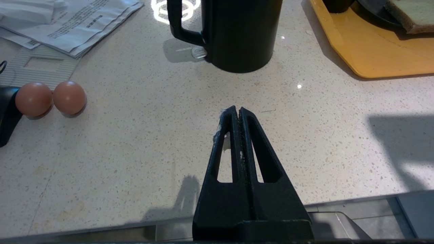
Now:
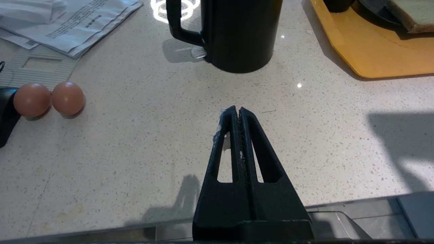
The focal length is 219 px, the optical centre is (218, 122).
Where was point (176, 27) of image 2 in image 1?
[177, 28]
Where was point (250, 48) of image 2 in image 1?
[250, 48]
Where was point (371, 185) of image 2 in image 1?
[370, 183]
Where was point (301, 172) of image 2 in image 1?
[300, 171]
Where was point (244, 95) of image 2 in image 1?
[245, 95]
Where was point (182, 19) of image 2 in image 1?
[183, 19]
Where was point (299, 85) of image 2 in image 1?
[298, 85]
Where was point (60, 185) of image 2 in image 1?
[61, 184]
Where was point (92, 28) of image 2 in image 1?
[93, 28]
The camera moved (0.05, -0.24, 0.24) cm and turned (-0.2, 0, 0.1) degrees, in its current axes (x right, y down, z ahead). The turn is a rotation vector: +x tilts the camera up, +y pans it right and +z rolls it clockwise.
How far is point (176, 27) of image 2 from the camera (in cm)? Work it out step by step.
In image 1: (177, 28)
Lens distortion: small
Corrected for the turn = (177, 28) rotated by (0.2, 0, -0.1) degrees = (177, 27)
Parallax in x = 177 - 176 = 1 px, too small to triangulate
Depth by eye ~ 33.3 cm
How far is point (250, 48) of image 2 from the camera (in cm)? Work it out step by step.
In image 1: (250, 48)
Lens distortion: small
Corrected for the turn = (250, 48) rotated by (0.2, 0, -0.1) degrees = (250, 47)
Parallax in y = 47 - 48 = -1 px, too small to triangulate
Depth by eye ~ 35.9 cm
